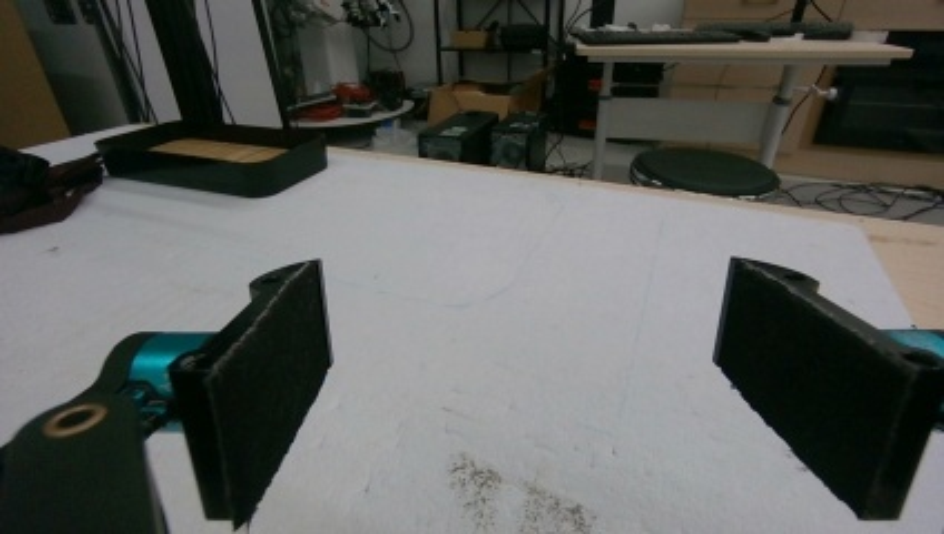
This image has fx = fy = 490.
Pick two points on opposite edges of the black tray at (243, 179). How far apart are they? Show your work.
True span ≈ 20.1 cm
Edge pixels: (100, 152), (325, 166)
Apparent span = √((325 − 100)² + (166 − 152)²) = 225 px
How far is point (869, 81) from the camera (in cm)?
206.6
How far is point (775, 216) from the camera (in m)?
0.341
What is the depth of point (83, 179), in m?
0.411
